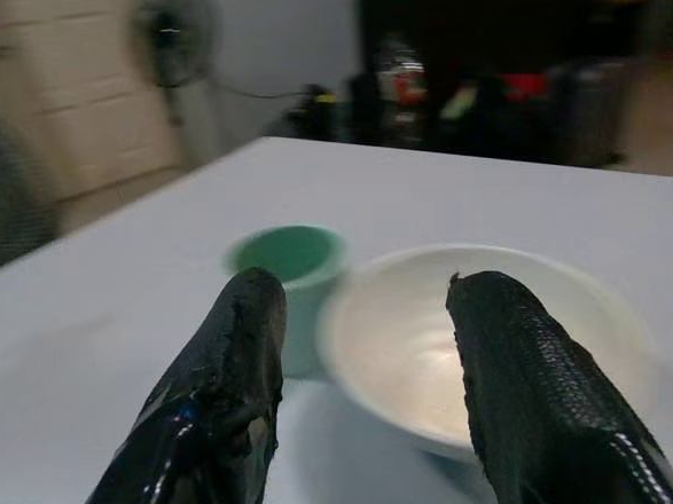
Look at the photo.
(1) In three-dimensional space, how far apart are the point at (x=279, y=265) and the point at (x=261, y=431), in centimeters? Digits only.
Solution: 27.8
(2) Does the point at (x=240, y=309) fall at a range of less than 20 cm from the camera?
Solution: yes
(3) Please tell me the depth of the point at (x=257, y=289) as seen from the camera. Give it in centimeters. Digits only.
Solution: 8.6
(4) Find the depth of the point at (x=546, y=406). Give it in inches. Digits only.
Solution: 2.4
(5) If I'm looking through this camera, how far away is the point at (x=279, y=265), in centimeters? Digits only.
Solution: 34.5
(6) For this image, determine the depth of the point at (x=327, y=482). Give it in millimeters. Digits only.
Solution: 254
